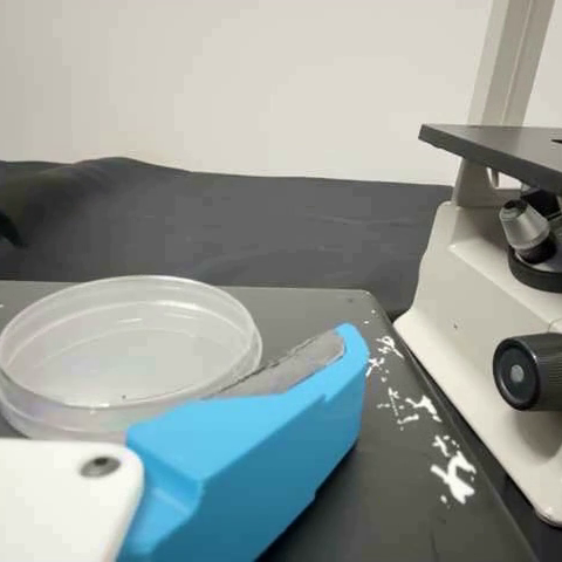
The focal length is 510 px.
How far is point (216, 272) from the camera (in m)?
0.599
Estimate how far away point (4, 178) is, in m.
0.945
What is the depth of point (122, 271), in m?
0.585
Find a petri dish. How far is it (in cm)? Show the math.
Pixel: (103, 354)
Endpoints: (1, 412), (227, 293)
Apparent size = √((227 − 1)² + (412 − 293)²) = 255 px
True size ≈ 9.0 cm
Depth = focal length × true size / apparent size = 510 × 9.0 / 255 = 18.0 cm
